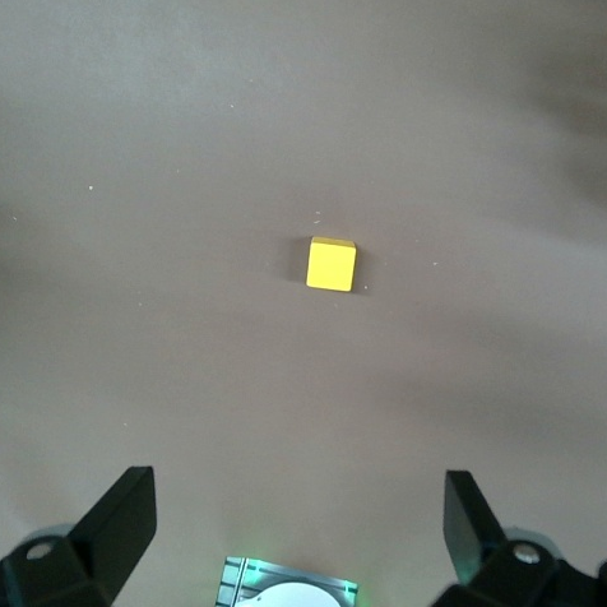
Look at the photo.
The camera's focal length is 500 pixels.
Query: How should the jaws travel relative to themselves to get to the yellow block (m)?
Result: right 0.009, up 0.066, forward 0.383
